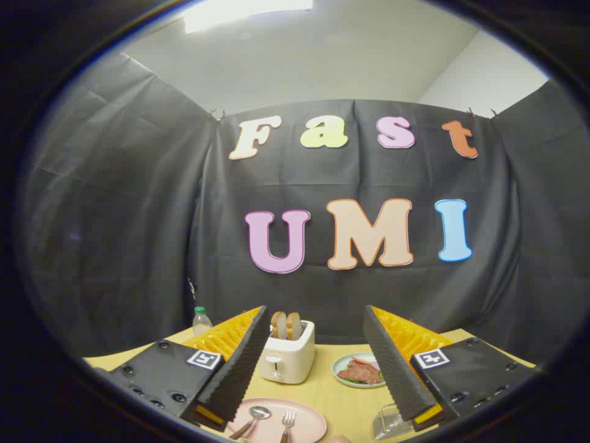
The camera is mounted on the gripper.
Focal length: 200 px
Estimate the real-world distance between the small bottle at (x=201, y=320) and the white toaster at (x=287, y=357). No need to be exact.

26 cm.

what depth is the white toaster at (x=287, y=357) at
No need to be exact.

36 cm.

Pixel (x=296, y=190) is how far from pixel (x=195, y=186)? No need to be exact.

58 cm.

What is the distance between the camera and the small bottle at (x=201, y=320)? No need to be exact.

45 cm.

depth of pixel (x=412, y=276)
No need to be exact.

66 cm.

